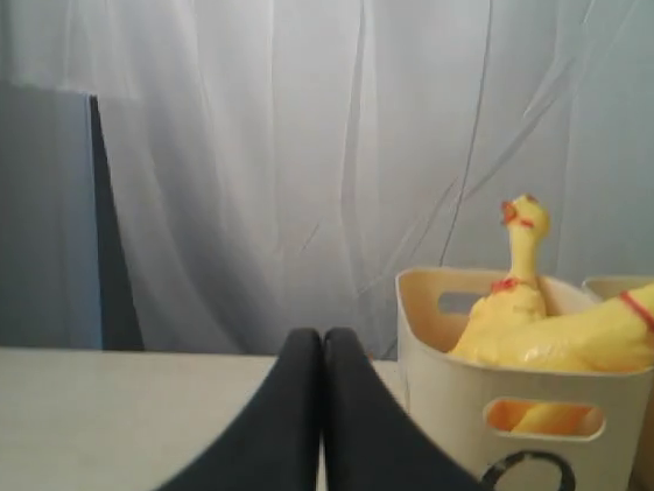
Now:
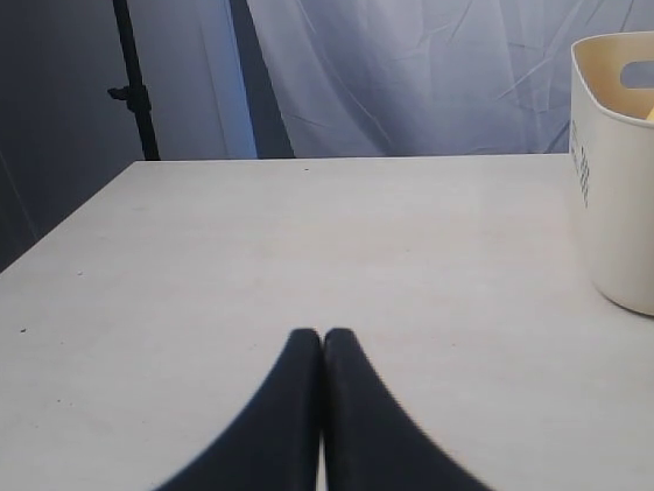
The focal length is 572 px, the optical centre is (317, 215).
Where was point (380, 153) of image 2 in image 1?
[228, 343]
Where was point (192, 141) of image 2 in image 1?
[29, 320]
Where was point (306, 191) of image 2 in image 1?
[147, 392]
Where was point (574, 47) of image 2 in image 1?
[398, 278]
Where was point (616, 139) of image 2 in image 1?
[428, 369]
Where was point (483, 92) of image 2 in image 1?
[328, 298]
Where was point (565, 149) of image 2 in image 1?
[396, 360]
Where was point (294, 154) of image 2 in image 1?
[141, 342]
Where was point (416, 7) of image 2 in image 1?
[273, 219]
